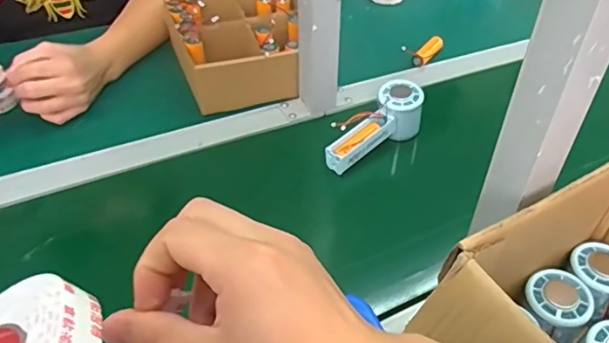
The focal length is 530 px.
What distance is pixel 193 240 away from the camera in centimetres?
23.6

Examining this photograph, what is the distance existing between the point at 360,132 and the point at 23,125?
15.95 inches

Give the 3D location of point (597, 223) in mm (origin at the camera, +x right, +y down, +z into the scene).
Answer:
(276, 49, 461)

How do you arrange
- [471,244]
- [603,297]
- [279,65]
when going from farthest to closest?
[279,65], [603,297], [471,244]

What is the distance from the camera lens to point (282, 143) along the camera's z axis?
0.737 metres

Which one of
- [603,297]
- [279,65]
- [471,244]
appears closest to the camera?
[471,244]

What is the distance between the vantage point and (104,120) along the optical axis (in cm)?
71.3

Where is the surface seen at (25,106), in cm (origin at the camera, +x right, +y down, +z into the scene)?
(-32.1, -7.4, 68.3)

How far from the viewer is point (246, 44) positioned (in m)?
0.746

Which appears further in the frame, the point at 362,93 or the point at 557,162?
the point at 362,93

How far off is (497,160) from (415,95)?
0.958ft

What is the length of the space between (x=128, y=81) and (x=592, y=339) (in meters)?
0.664

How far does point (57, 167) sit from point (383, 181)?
0.427 metres

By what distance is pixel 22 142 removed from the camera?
2.220 ft

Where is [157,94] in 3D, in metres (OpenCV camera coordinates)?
(-0.187, -0.100, 0.736)

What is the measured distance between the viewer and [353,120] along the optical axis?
661 millimetres

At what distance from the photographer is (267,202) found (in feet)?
2.560

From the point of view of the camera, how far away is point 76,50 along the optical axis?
72.1 cm

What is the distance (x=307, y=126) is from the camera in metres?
0.736

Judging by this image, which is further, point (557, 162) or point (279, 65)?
point (279, 65)

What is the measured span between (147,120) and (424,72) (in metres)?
0.402

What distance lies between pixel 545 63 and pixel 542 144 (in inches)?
2.23
